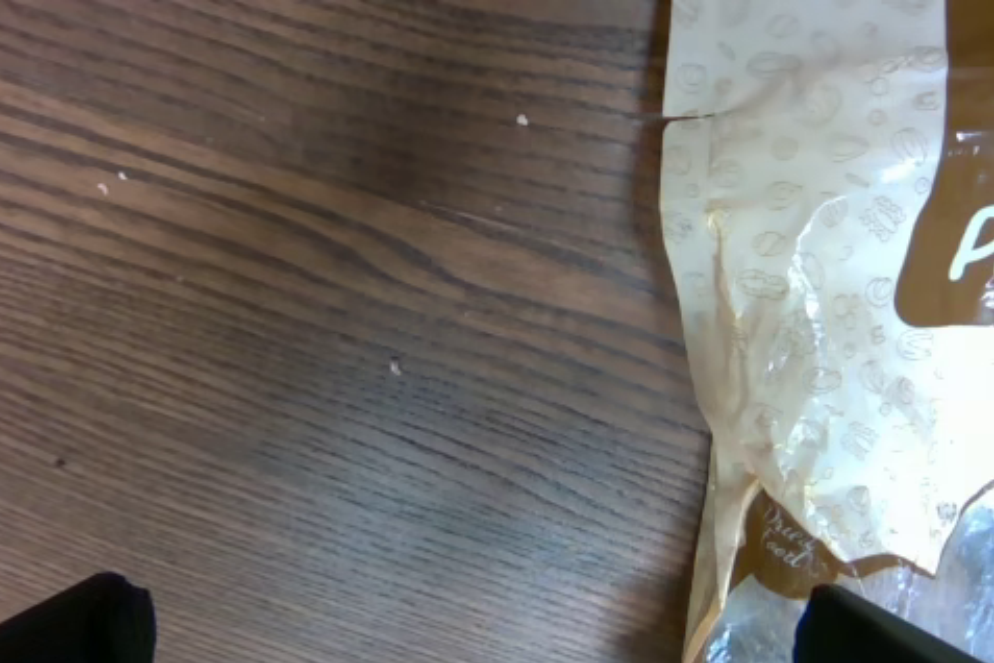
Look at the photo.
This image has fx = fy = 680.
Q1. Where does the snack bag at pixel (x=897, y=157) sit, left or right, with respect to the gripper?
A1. Right.

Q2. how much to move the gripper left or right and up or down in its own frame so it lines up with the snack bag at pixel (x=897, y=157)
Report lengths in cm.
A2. 7.1cm right and 5.6cm up.

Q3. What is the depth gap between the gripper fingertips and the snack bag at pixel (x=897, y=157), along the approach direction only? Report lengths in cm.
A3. 4.4cm.

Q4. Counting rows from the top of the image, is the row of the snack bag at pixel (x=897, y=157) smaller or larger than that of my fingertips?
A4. Smaller.

